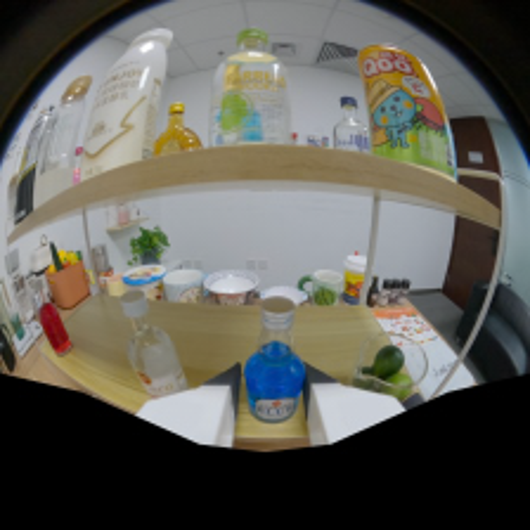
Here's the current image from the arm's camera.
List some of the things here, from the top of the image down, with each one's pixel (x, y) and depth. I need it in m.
1. clear glass bottle: [348, 133]; 0.147 m
2. clear glass bottle: [176, 138]; 0.161 m
3. green potted plant: [150, 244]; 1.243 m
4. green handled mug: [327, 285]; 0.533 m
5. white bowl: [228, 287]; 0.555 m
6. white bowl: [294, 294]; 0.583 m
7. clear glass bottle: [152, 356]; 0.113 m
8. green avocado: [389, 360]; 0.121 m
9. glass bowl: [415, 370]; 0.109 m

